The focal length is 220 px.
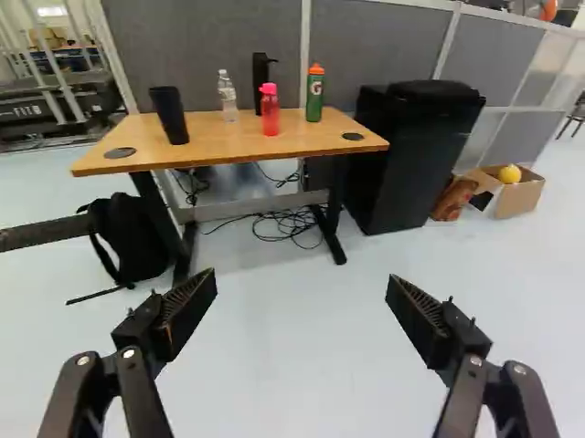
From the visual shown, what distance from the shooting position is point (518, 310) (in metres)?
1.07

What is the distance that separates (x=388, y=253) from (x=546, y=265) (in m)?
0.97

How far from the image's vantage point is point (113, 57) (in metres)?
0.86

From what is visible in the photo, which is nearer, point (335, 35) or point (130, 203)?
point (130, 203)

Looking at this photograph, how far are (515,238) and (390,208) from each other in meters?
0.96

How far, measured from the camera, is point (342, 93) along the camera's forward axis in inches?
49.70

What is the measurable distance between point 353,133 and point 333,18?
24.46 inches

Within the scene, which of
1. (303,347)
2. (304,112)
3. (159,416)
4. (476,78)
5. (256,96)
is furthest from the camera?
(476,78)

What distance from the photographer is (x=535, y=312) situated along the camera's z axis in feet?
3.49

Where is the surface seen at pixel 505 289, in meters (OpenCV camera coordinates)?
(1.098, 0.333, 1.158)

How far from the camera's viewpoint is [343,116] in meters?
1.11

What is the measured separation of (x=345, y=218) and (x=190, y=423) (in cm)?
131.6

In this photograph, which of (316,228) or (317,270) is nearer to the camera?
(317,270)

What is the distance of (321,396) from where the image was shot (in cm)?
77.5

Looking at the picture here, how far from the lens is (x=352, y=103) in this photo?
4.318ft

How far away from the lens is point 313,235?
55.95 inches

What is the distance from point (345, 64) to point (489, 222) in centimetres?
148.9

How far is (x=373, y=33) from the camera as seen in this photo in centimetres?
111.0

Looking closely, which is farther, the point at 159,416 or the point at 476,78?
the point at 476,78

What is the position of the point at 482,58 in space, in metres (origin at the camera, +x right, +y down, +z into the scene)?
(1.141, -1.069, 1.336)

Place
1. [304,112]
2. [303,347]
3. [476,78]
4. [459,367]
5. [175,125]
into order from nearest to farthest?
[459,367]
[175,125]
[303,347]
[304,112]
[476,78]

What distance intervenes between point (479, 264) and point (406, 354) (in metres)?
0.80

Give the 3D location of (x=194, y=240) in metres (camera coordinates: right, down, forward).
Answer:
(-0.667, 0.077, 1.363)
